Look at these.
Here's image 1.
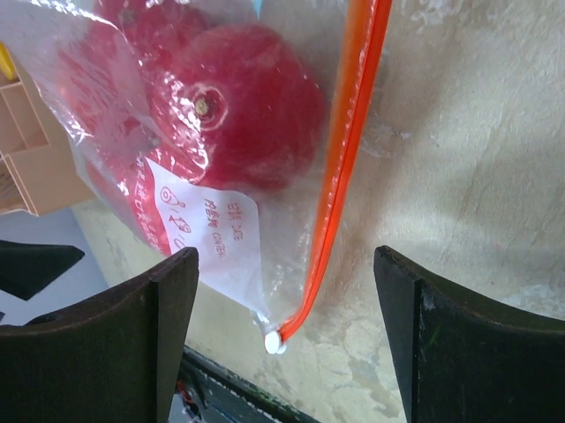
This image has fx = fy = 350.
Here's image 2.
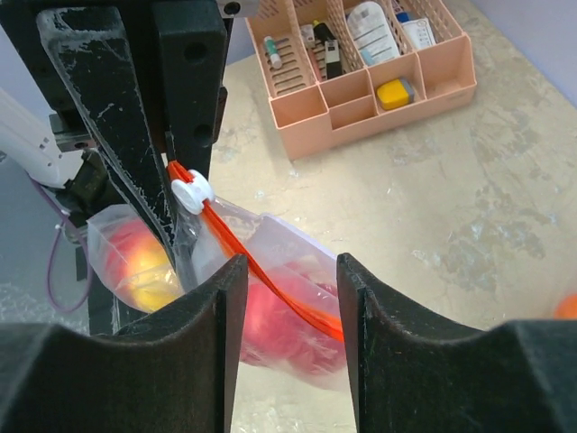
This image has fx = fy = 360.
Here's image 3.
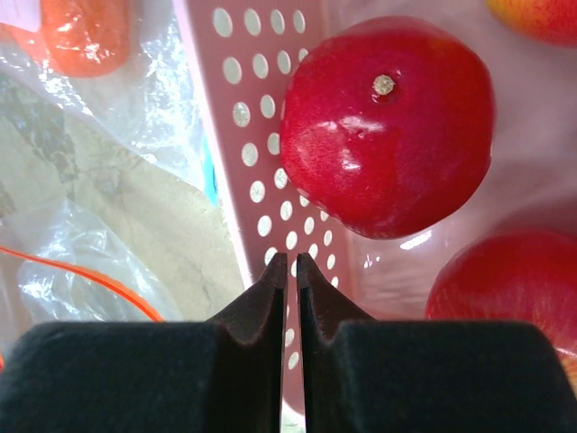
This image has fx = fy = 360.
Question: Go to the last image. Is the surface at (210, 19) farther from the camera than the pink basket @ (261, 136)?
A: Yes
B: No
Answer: B

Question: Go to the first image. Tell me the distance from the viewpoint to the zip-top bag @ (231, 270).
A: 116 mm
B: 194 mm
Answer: B

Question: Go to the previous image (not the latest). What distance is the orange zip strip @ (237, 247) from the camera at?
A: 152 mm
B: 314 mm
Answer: A

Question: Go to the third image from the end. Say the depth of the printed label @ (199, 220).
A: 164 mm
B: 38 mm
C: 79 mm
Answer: A

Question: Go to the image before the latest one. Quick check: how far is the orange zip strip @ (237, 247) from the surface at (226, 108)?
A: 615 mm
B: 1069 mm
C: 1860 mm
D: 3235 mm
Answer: A

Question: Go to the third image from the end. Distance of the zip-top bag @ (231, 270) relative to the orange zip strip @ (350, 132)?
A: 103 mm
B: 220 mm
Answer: A

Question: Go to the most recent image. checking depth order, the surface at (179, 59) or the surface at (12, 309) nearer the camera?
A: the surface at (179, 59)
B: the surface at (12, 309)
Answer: A

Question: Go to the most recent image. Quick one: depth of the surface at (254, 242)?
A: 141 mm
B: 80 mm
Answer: A

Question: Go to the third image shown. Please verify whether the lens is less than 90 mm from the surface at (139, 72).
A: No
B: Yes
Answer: A

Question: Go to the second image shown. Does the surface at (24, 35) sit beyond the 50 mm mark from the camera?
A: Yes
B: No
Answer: A

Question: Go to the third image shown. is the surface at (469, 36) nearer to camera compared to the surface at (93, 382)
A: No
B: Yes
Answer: A

